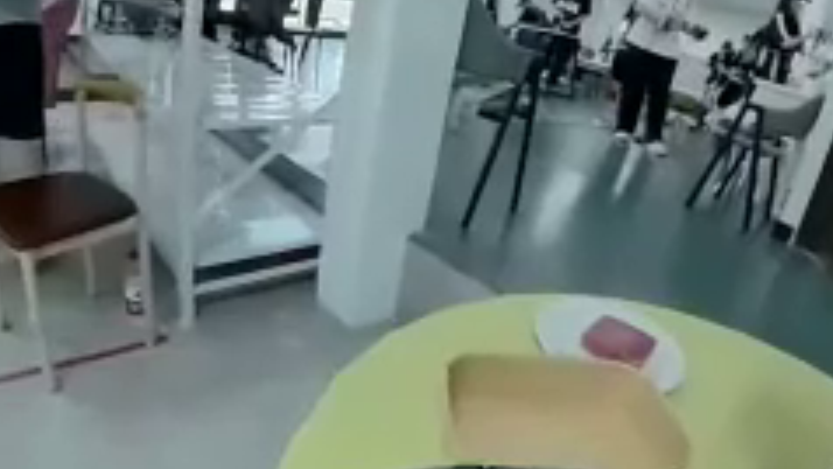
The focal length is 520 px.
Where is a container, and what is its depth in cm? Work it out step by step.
Pixel: (565, 414)
Opposite edges: (450, 403), (679, 430)
Apparent size = √((679 − 450)² + (430 − 403)²) = 231 px
Actual size ≈ 17.1 cm
Depth = focal length × actual size / apparent size = 520 × 17.1 / 231 = 38.5 cm
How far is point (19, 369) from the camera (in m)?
1.050
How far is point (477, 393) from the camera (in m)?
0.386
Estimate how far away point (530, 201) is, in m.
2.198
